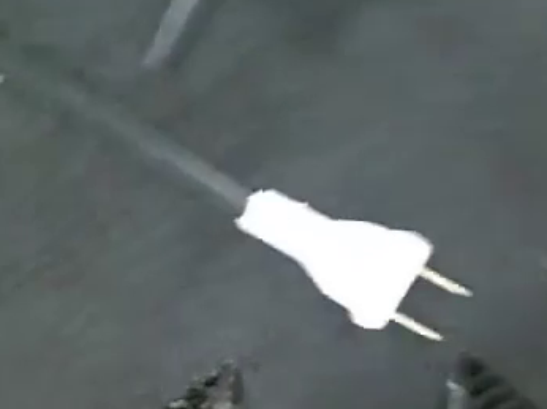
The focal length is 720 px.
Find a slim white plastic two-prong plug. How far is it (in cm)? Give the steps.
Position in the image: (364, 264)
Endpoints: (339, 304), (363, 222)
Size in pixels = √((363 − 339)² + (304 − 222)²) = 85 px
Real size ≈ 2.0 cm
Distance = focal length × real size / size in pixels = 720 × 2.0 / 85 = 16.9 cm
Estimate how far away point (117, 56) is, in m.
0.147
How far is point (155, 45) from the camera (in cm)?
14.7
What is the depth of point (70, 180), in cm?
15.5
